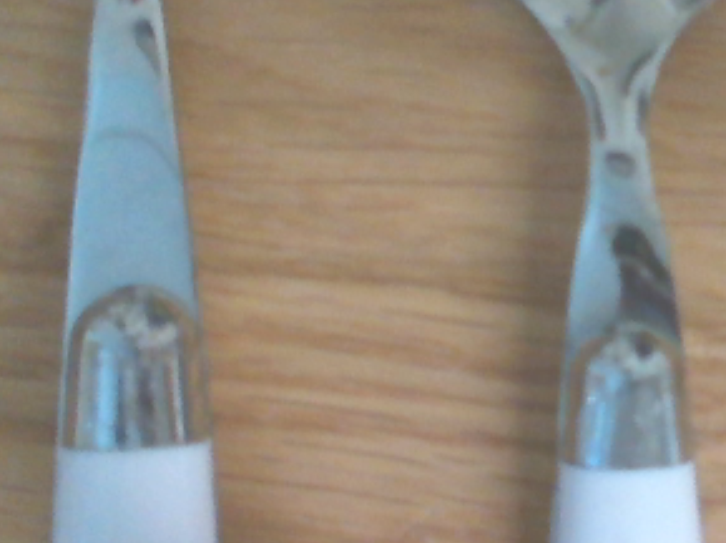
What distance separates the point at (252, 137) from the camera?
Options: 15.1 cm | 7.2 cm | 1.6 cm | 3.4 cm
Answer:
15.1 cm
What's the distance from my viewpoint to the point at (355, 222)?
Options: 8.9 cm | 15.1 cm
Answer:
15.1 cm
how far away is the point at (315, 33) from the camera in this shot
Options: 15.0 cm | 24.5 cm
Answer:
15.0 cm
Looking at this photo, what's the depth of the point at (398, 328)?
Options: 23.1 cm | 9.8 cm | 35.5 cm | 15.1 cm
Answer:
15.1 cm
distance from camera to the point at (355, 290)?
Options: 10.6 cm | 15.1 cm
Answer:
15.1 cm
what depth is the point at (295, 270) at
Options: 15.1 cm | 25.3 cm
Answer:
15.1 cm
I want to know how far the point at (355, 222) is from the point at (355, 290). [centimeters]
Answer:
0.7 cm.
